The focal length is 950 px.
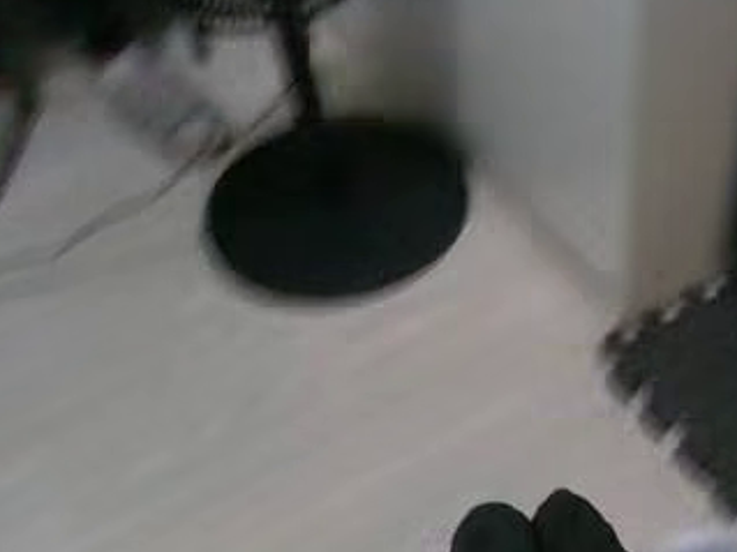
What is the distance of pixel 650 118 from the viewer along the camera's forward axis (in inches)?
30.99

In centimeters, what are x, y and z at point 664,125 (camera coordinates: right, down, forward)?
(25.1, -12.8, 79.7)

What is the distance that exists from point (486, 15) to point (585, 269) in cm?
27.2

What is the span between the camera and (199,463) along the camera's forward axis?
0.95 m

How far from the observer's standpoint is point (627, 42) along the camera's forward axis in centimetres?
74.9

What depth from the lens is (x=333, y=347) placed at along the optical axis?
1.01 m

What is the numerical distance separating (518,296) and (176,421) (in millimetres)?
383

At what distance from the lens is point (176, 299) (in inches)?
43.01

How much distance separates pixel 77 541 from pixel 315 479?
23.7 cm

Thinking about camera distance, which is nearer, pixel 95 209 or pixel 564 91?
pixel 564 91

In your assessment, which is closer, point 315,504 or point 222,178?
point 315,504

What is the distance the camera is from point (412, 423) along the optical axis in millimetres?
939

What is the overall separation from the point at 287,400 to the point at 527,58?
1.360 feet

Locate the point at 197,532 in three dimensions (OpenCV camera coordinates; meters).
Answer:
(-0.164, 0.247, 0.904)

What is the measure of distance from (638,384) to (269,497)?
381 millimetres

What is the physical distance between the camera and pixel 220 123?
1247 millimetres

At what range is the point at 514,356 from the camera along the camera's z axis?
38.15 inches

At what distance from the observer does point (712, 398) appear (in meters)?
0.88

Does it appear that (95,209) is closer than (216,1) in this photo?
No

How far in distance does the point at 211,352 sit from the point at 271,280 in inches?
4.14

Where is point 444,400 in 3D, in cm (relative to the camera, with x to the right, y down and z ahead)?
(7.7, 12.7, 94.9)
